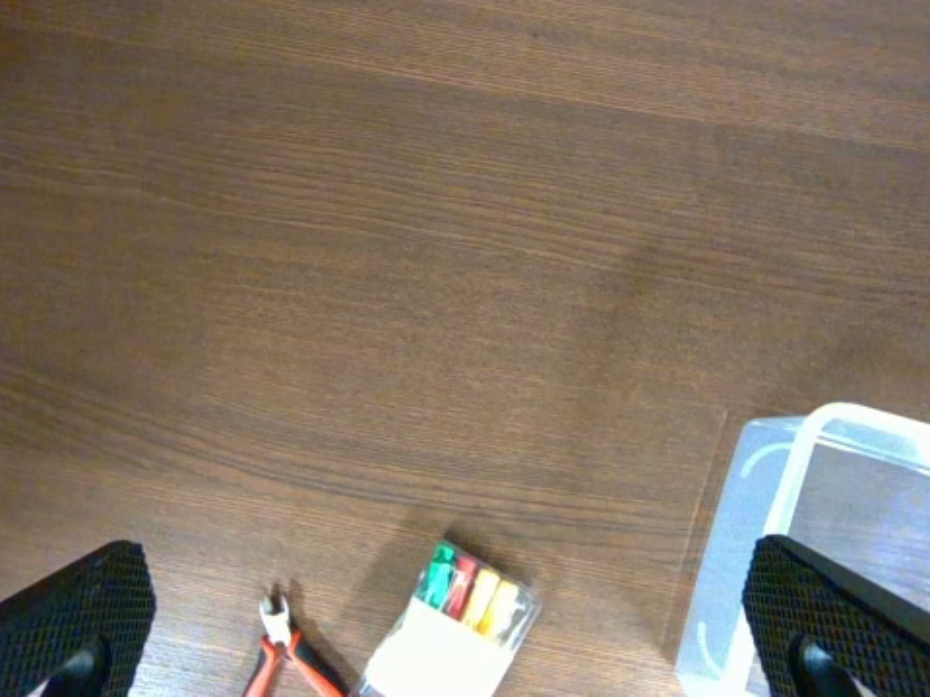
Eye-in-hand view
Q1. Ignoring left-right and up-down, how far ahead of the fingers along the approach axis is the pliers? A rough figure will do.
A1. about 0.19 m

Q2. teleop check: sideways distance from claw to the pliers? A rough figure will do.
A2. left 0.10 m

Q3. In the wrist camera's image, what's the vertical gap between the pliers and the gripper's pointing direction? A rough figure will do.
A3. down 0.25 m

